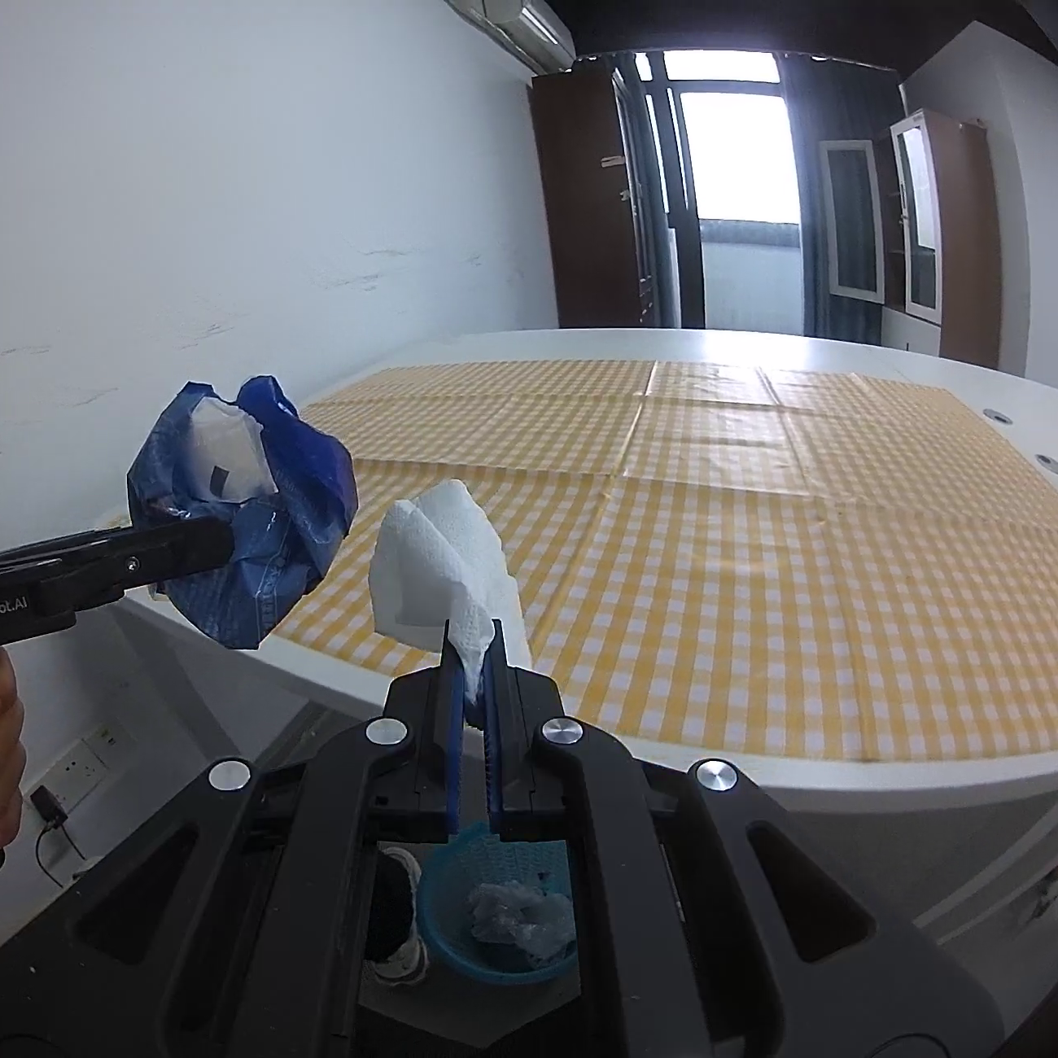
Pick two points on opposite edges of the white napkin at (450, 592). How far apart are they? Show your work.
True span ≈ 4.1 cm
Edges: (375, 622), (508, 571)
Apparent span = √((508 − 375)² + (622 − 571)²) = 142 px
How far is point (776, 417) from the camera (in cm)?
53.5
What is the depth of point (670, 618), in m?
0.280
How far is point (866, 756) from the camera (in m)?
0.161
